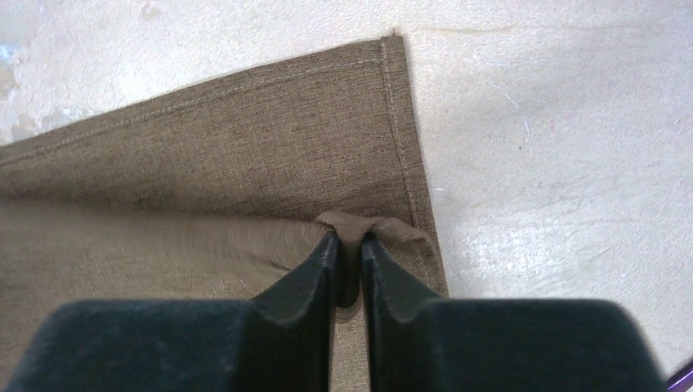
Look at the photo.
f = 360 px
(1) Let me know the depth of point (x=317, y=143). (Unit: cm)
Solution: 16.7
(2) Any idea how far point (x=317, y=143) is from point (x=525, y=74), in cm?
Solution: 9.5
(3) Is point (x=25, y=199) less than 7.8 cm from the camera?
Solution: No
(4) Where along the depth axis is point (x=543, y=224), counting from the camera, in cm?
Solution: 16.5
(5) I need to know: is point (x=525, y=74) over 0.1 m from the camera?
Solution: Yes
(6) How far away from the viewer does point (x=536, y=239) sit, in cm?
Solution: 16.7
